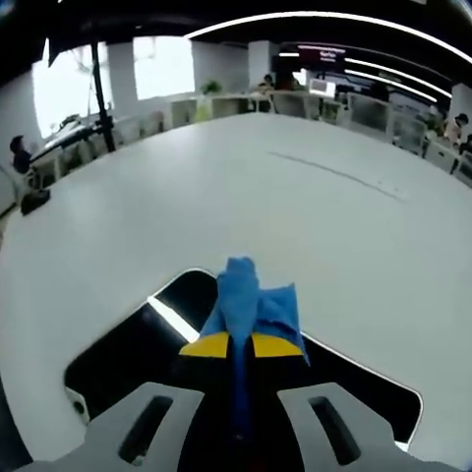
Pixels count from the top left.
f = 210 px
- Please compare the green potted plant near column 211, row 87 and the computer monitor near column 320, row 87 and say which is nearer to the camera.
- The computer monitor
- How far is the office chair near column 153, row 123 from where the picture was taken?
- 156.2 in
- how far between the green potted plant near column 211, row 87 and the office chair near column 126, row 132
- 80.5 in
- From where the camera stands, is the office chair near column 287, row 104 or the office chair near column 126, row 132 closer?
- The office chair near column 287, row 104
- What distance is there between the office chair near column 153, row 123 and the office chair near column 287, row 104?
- 140.7 in
